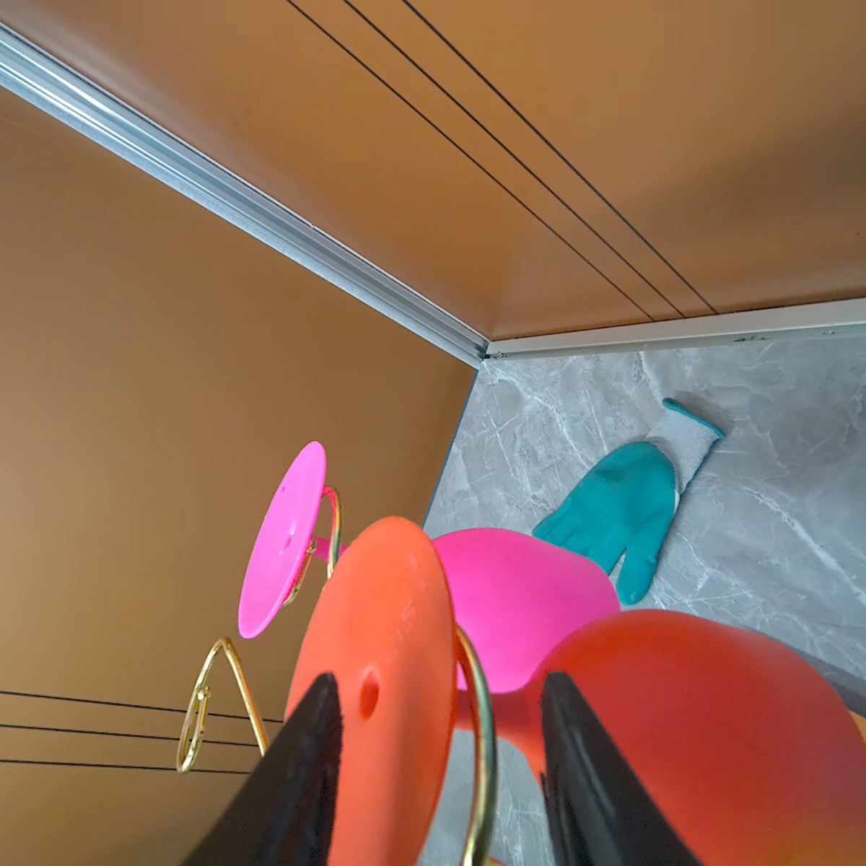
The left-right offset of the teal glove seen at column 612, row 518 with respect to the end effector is 16.7 cm to the right.
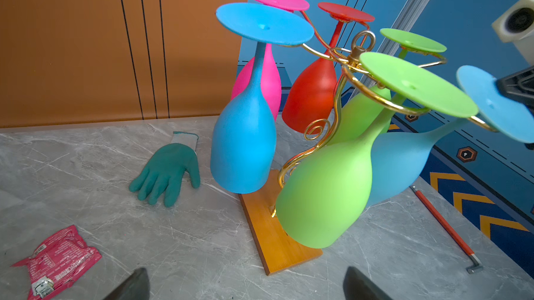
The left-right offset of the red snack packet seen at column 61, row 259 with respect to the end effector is 27.8 cm to the left.
